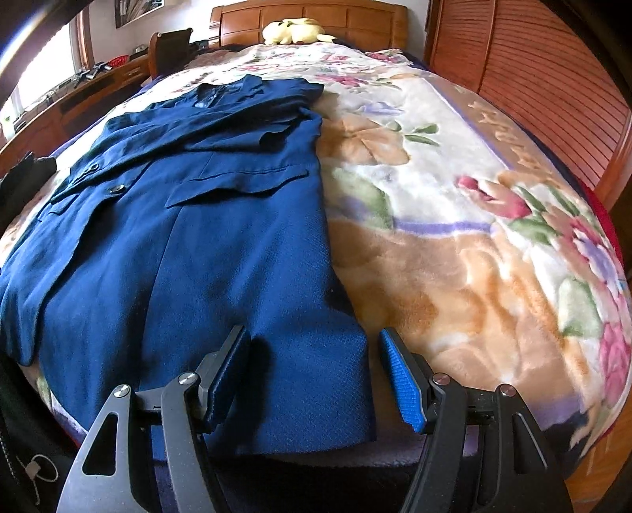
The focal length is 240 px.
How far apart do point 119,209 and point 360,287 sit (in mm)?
228

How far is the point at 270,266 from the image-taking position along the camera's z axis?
13.6cm

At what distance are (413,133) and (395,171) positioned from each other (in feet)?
0.436

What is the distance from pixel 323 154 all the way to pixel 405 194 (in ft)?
0.328

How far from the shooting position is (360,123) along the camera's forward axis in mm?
301

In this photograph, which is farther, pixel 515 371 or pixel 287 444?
pixel 515 371

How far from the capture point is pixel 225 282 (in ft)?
0.436

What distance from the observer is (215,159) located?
0.212 meters

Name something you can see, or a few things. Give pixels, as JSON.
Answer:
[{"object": "yellow plush toy", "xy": [296, 31]}]

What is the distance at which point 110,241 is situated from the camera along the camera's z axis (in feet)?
0.496

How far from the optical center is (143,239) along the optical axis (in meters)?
0.144

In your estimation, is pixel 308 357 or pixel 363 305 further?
pixel 363 305

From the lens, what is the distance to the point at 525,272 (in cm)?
14.2

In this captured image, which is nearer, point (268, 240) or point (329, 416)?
point (329, 416)

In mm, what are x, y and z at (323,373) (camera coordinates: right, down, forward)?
(3, 44, 95)

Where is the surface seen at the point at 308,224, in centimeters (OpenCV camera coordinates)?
(-0.5, -2.7, 14.9)

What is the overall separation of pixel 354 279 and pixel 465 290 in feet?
0.258

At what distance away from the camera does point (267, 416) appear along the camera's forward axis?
84mm
